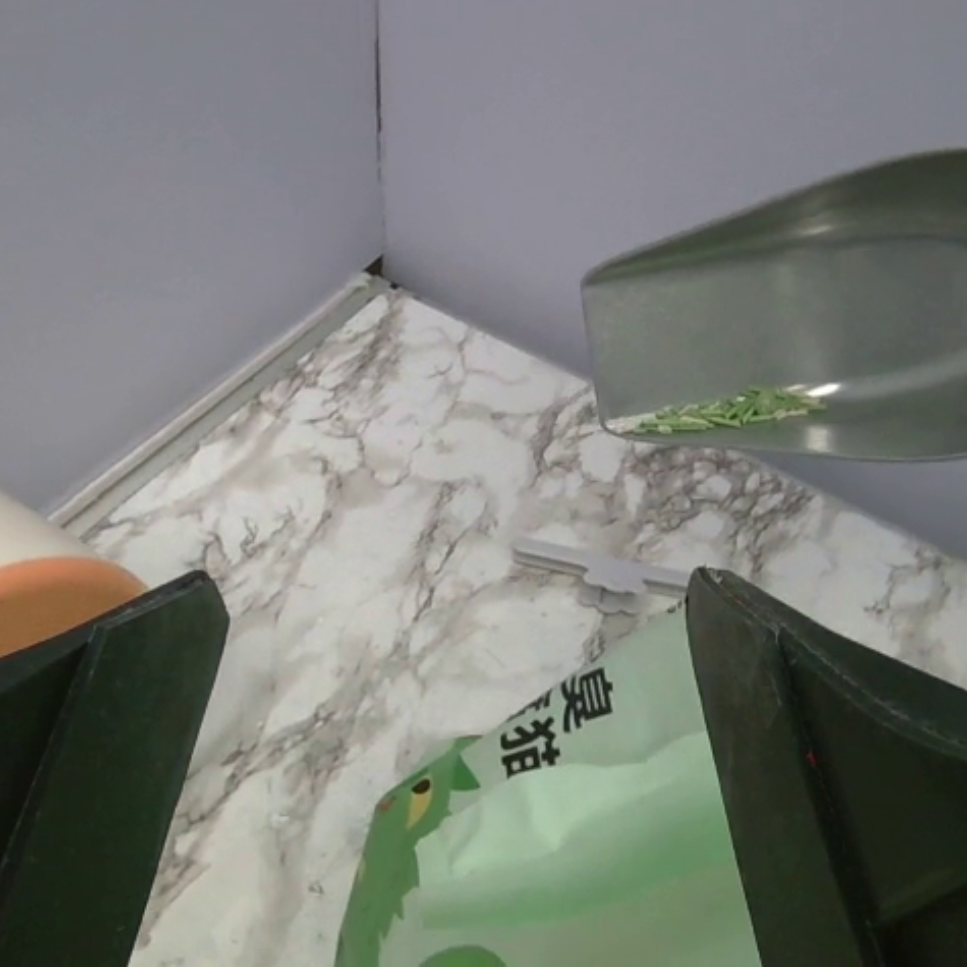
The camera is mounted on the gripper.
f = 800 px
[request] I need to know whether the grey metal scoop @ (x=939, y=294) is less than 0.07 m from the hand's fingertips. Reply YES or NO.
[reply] NO
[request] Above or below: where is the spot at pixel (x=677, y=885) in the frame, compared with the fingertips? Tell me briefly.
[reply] In the frame, the spot at pixel (x=677, y=885) is below the fingertips.
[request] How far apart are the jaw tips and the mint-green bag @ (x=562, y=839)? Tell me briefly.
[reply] approx 0.155 m
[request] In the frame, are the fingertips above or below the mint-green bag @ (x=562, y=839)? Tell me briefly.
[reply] In the frame, the fingertips are above the mint-green bag @ (x=562, y=839).
